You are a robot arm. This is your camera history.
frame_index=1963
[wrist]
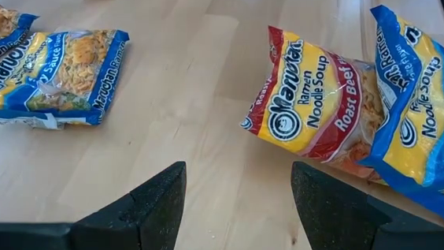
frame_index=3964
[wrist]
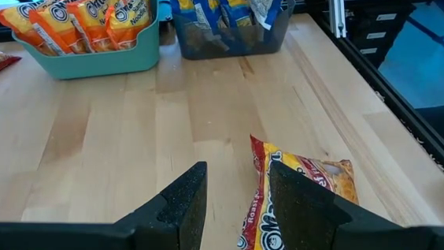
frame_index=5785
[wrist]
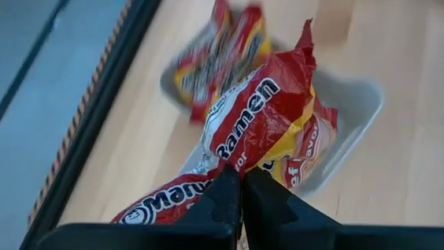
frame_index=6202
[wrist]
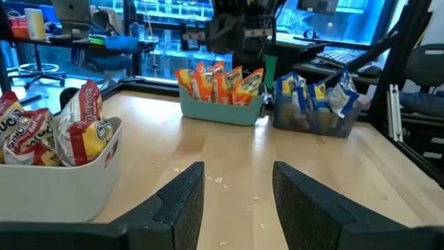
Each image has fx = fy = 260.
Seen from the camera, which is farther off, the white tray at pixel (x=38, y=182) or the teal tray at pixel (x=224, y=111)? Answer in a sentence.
That would be the teal tray.
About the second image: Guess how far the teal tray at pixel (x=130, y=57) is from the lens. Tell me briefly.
38.5 cm from the camera.
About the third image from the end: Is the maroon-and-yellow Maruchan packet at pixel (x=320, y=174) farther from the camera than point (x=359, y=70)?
nope
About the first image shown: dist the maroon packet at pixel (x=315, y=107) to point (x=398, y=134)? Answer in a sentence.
My estimate is 5.4 cm.
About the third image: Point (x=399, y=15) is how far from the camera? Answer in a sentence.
That's 34.9 cm.
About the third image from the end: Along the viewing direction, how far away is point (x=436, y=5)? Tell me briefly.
Somewhere near 231.2 cm.
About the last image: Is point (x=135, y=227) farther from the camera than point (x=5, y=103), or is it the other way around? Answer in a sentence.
Point (x=5, y=103), it's more distant.
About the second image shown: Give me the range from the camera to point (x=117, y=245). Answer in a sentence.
I'd say 3.5 cm.
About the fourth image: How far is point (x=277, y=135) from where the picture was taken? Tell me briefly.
Estimated at 57.0 cm.
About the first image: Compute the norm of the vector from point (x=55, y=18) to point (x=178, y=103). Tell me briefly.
About 24.3 cm.
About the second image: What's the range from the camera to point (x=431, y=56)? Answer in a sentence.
Point (x=431, y=56) sits about 190.5 cm away.
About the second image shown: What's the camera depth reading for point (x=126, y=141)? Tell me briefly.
Depth: 32.5 cm.
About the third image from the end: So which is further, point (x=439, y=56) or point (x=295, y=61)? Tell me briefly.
point (x=439, y=56)
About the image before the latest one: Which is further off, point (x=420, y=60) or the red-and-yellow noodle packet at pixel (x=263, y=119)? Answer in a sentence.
Point (x=420, y=60) is deeper.
